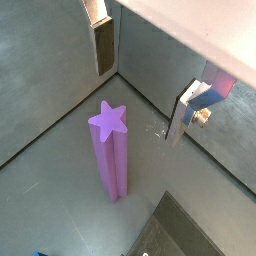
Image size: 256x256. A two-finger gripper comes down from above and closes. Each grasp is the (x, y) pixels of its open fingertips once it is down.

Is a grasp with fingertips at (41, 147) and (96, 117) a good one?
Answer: No

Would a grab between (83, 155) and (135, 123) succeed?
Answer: Yes

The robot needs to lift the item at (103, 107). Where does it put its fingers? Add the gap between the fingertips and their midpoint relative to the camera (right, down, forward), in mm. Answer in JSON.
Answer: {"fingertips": [[82, 143], [135, 135]], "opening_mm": 65, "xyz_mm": [-19, 10, 192]}

